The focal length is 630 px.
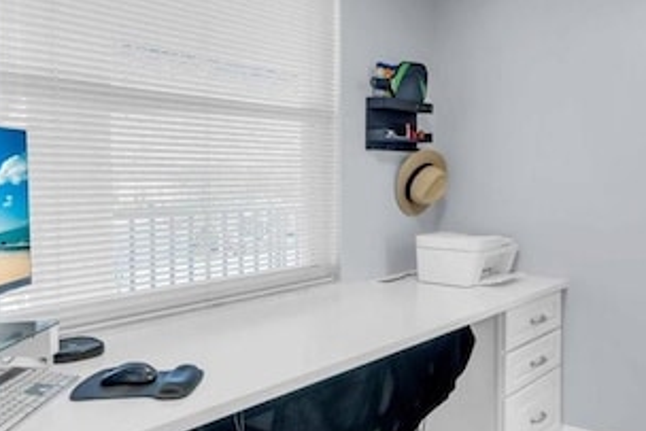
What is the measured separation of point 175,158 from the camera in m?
2.10

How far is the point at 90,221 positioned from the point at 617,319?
2133 mm

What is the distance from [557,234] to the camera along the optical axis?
9.26ft

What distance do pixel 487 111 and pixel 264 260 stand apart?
1.35m

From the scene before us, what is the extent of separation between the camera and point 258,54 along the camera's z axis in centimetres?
234

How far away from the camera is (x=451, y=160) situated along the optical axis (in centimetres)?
316

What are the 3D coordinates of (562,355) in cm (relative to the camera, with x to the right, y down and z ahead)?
(107, 62, 282)

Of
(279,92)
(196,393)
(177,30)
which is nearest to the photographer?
(196,393)

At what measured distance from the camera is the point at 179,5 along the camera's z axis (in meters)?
2.06

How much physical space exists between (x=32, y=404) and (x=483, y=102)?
2.41 metres

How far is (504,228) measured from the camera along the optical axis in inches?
117

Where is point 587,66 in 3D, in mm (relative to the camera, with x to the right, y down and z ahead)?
(1156, -653, 2686)

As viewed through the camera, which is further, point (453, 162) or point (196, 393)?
point (453, 162)

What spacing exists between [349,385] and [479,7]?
2.11 metres

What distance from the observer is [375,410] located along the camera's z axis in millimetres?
1744

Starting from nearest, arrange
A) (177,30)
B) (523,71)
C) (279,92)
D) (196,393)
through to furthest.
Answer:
(196,393) → (177,30) → (279,92) → (523,71)

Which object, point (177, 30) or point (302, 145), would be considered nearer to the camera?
point (177, 30)

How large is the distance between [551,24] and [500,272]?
115cm

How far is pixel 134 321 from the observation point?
78.4 inches

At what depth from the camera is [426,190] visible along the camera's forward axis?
117 inches

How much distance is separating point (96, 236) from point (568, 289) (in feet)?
6.58

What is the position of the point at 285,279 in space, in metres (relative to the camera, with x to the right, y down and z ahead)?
(-0.15, 0.25, 2.51)
